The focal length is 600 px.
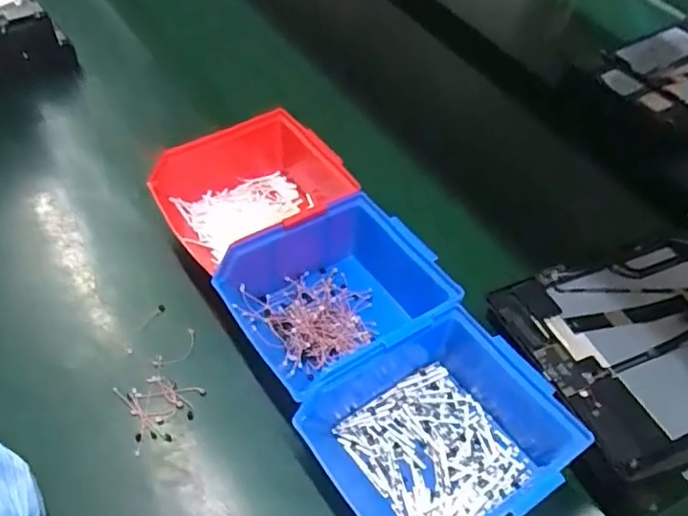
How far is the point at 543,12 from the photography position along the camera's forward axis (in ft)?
4.239

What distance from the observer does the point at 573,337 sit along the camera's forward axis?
0.425 meters

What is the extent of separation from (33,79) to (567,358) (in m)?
0.574

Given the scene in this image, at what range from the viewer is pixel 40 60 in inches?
24.54

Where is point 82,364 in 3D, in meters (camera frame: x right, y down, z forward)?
(-0.188, 0.078, 0.413)

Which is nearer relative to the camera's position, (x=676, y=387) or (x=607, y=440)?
(x=607, y=440)

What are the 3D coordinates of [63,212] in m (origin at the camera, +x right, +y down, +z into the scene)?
(-0.254, -0.039, 0.533)

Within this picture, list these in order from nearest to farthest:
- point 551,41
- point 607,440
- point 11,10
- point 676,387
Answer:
1. point 607,440
2. point 676,387
3. point 11,10
4. point 551,41

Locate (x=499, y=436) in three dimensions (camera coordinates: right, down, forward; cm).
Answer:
(10.7, 12.5, 40.9)

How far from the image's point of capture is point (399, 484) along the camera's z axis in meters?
0.379

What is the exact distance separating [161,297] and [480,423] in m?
0.256

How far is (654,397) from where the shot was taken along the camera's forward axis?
40.2 centimetres

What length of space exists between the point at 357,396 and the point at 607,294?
8.02 inches

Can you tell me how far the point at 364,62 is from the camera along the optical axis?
961 millimetres

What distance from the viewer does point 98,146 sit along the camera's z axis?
58.1 centimetres

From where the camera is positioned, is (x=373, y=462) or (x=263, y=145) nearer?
(x=373, y=462)

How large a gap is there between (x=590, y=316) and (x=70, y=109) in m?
0.521

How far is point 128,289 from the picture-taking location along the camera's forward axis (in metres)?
0.462

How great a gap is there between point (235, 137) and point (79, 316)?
0.192 metres

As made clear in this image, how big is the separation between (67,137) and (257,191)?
207 millimetres

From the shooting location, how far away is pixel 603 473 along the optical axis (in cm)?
36.7

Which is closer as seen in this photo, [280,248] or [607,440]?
[607,440]

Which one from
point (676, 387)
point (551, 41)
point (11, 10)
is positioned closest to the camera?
point (676, 387)
